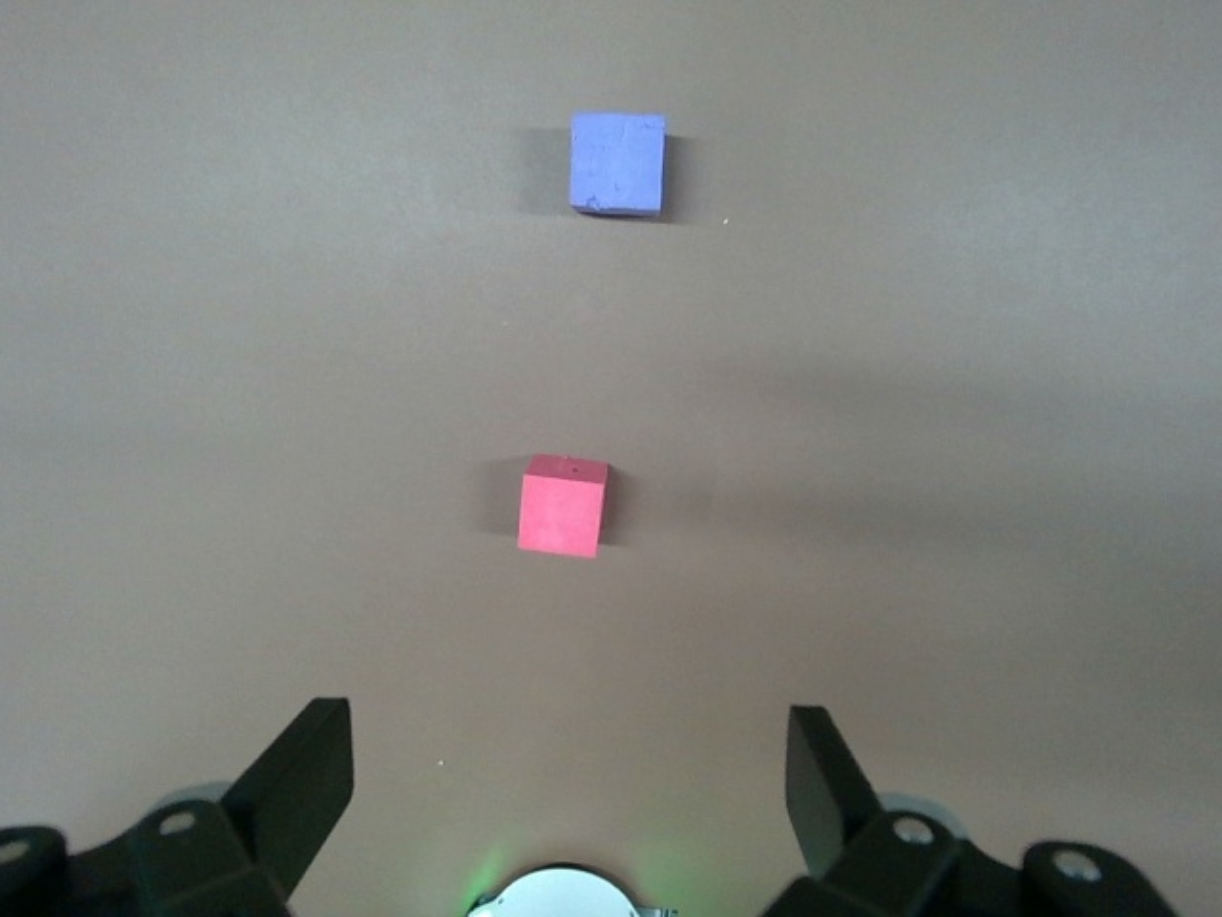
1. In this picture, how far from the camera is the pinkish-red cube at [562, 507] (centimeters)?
55.1 centimeters
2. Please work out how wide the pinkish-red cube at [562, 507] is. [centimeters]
6.2 centimeters
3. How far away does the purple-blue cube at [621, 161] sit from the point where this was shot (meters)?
0.485 meters
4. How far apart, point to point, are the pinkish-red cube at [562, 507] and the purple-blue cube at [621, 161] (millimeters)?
244 millimeters
